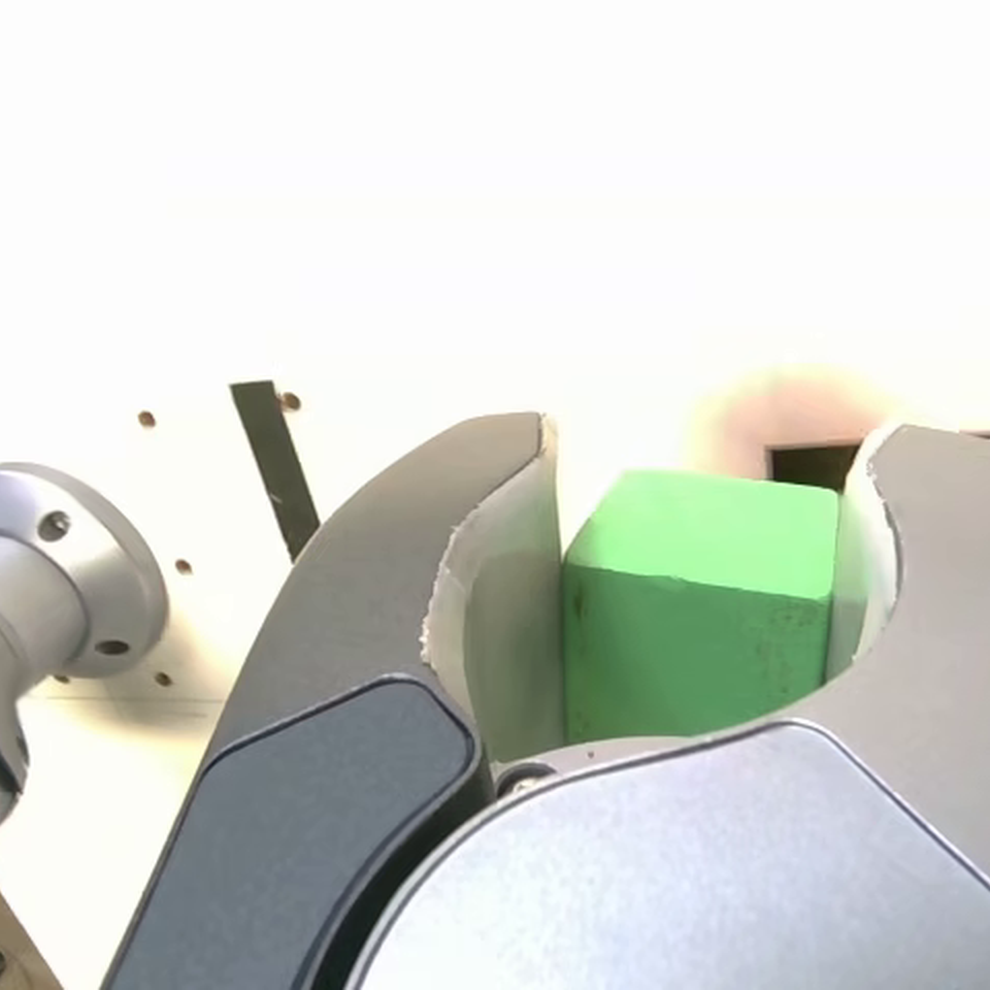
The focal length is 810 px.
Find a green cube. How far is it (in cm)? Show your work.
Position in the image: (698, 576)
Opposite edges: (566, 606), (828, 606)
Apparent span = 828 − 566 = 262 px
Physical span ≈ 3.5 cm
Depth = focal length × physical span ÷ apparent span = 810 × 3.5 ÷ 262 = 10.8 cm
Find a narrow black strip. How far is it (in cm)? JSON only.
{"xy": [254, 397], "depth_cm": 29.8}
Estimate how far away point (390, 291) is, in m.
0.269
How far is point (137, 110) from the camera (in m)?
0.259
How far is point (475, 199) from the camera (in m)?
0.250
